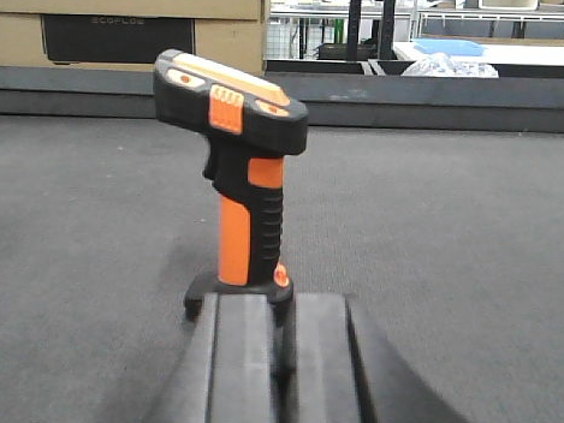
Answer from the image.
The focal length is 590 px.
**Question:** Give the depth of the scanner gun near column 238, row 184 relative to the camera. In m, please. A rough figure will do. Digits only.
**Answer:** 0.39

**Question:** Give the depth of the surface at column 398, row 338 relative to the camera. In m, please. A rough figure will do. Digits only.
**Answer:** 0.42

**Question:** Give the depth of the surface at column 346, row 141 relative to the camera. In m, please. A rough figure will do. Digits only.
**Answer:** 0.89

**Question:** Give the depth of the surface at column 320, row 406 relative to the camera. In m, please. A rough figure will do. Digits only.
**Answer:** 0.09

